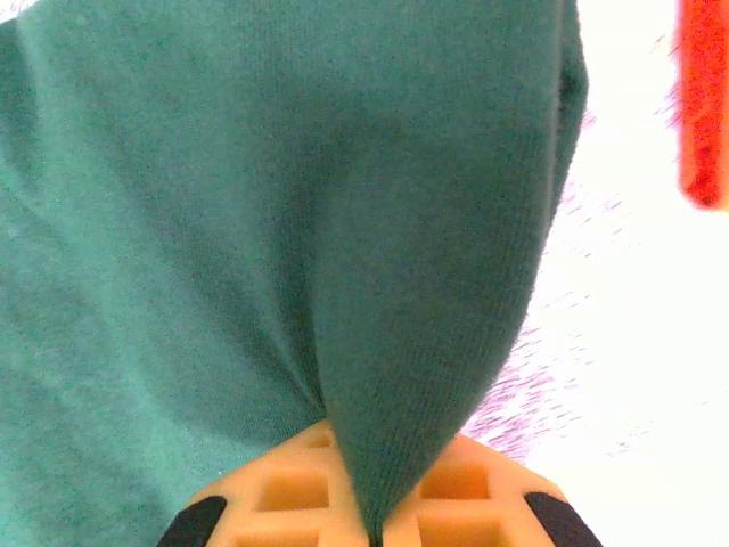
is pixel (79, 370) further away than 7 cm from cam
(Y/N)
Y
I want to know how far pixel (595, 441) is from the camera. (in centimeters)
16.6 cm
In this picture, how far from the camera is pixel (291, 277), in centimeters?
12.4 cm
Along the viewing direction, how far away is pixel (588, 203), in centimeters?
15.5 cm
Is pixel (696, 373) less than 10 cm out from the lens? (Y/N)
N
